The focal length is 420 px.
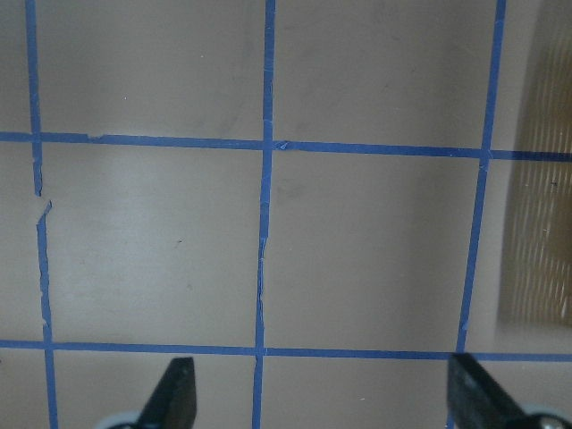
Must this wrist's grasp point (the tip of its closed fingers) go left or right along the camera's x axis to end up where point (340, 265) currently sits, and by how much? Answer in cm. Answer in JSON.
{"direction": "right", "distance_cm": 4.9}

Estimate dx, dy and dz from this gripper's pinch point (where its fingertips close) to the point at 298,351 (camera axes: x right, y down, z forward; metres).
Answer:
(0.000, 0.106, 0.334)

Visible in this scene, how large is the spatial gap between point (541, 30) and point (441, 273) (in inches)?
11.04

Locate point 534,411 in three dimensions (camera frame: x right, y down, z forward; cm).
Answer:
(30.8, 24.6, 51.6)

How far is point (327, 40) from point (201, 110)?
0.15m

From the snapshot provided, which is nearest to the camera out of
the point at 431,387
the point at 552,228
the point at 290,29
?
the point at 290,29

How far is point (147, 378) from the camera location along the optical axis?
1.630 feet

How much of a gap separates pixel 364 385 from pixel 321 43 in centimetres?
39.7

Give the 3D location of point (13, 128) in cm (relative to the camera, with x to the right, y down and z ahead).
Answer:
(-29.1, -9.2, 43.9)

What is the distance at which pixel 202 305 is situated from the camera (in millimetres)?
481

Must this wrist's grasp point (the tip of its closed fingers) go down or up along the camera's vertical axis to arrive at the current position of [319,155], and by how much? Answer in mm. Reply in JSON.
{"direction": "up", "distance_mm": 121}

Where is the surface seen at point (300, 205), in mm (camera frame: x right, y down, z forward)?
(14, -10, 462)

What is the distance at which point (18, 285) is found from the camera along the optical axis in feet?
1.55

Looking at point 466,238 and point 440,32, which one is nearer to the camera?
point 440,32

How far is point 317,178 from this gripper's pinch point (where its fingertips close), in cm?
31.3

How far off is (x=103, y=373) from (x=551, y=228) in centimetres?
55.0

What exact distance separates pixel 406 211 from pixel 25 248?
0.43 metres

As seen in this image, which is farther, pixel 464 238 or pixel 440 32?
pixel 464 238

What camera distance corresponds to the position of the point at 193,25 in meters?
0.42

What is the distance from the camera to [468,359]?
0.14 m

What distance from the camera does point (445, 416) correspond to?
514 millimetres

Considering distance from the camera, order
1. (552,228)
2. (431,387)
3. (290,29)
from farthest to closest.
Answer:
(431,387), (552,228), (290,29)

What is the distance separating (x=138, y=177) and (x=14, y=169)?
13.4 cm

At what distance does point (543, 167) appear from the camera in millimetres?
460

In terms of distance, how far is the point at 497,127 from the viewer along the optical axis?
0.45 meters

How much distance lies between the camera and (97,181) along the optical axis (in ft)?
1.48
